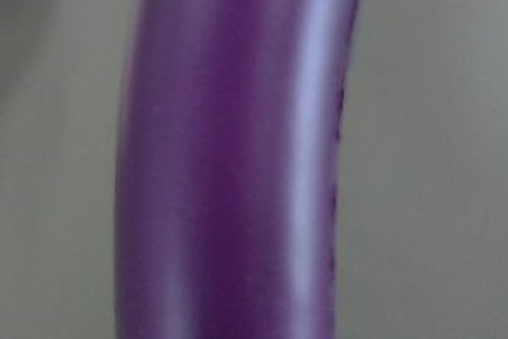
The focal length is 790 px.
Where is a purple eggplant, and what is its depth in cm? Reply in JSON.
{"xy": [236, 70], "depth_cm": 11.7}
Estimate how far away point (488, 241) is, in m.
0.301
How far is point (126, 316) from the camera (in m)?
0.120
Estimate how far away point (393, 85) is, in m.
0.312
